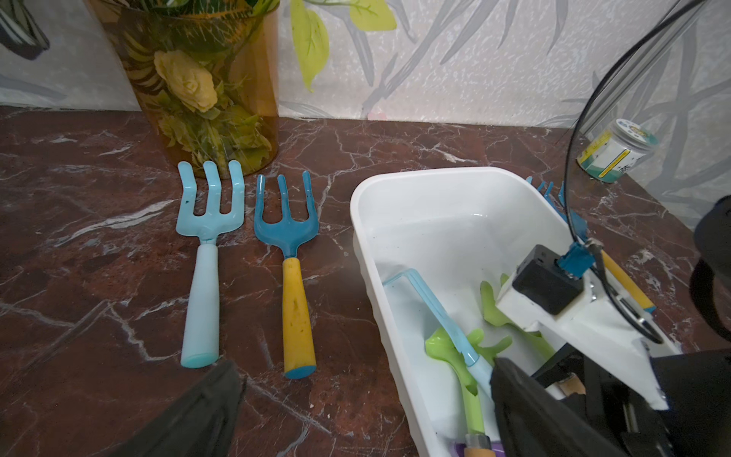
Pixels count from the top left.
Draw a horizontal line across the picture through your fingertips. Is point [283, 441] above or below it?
below

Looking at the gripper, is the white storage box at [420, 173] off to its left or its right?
right

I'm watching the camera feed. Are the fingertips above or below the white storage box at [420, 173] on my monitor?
below

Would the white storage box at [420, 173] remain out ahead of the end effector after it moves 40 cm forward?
no

